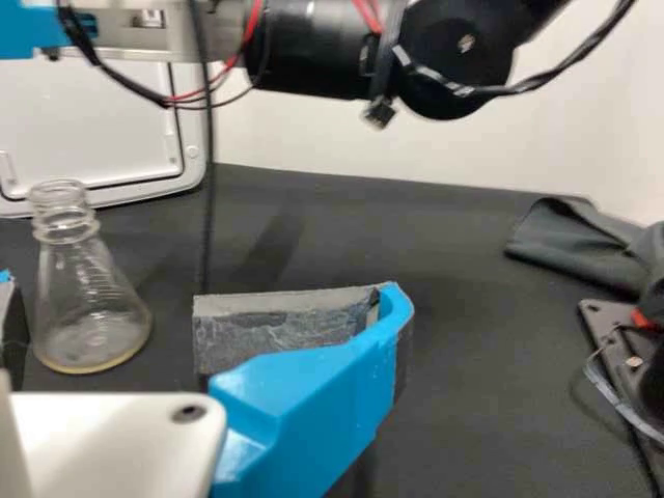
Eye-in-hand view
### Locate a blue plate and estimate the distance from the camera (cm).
This image doesn't seem to have a blue plate in it.

